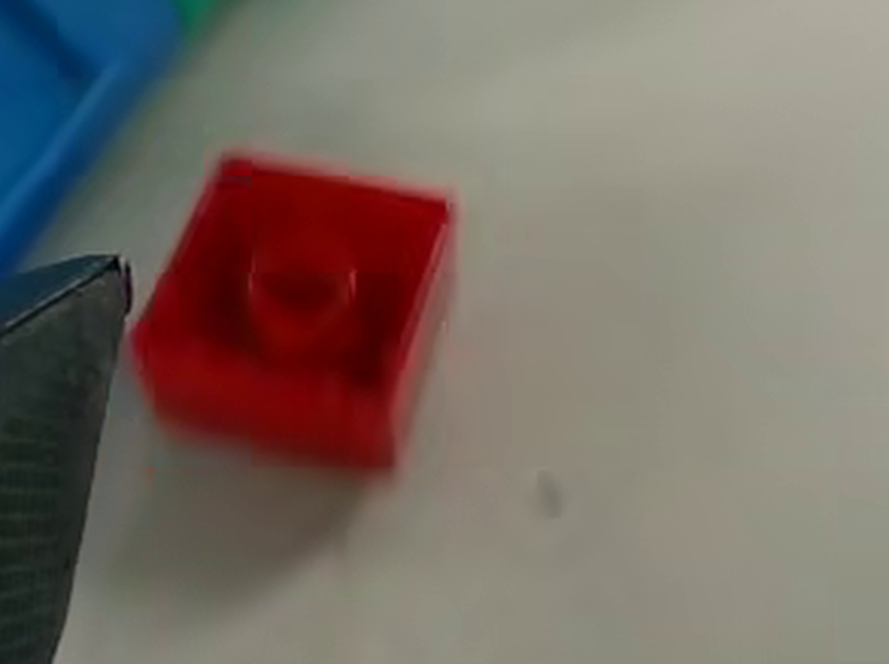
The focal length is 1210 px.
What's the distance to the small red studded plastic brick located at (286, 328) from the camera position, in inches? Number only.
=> 5.9
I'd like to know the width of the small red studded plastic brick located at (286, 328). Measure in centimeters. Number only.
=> 3.5
